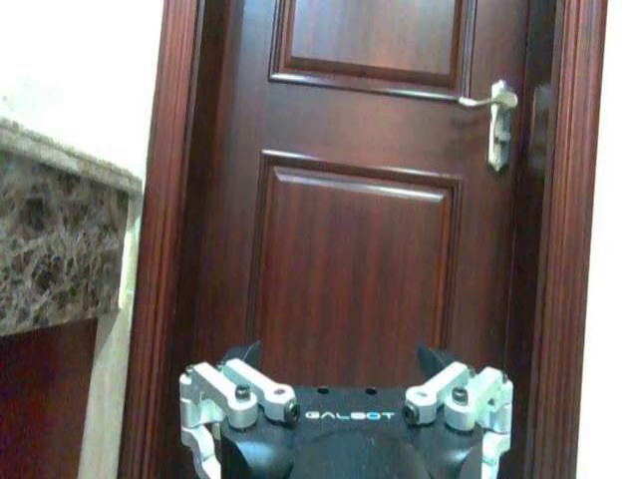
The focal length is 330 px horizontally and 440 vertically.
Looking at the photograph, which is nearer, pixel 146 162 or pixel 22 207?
pixel 22 207

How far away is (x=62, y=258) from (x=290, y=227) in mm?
388

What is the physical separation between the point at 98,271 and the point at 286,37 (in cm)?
51.2

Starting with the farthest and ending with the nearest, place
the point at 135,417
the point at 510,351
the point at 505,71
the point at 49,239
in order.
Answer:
1. the point at 505,71
2. the point at 510,351
3. the point at 135,417
4. the point at 49,239

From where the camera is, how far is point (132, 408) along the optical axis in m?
0.58

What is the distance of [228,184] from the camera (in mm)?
702

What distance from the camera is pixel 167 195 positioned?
592mm

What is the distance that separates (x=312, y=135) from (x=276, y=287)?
26.0 centimetres

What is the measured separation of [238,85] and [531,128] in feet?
2.02

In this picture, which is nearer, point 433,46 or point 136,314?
point 136,314

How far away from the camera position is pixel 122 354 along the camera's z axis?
597 mm

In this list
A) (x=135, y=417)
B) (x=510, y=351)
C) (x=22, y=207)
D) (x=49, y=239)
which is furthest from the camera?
(x=510, y=351)

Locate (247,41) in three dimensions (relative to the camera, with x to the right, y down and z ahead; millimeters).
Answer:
(-174, -338, 715)

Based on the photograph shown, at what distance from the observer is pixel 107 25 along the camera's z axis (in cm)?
62.7

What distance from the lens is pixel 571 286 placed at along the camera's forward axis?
555 millimetres

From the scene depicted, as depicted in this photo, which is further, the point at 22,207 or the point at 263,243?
the point at 263,243

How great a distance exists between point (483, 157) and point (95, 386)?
843mm

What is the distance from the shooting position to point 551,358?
556 millimetres

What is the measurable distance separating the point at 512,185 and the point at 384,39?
1.185 ft

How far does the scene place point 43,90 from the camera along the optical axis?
0.61m

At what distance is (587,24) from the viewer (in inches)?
22.67

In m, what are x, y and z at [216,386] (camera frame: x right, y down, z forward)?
(-0.046, 0.045, 0.136)

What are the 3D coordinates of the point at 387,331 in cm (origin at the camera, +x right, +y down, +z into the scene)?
(13.0, 13.9, 68.2)
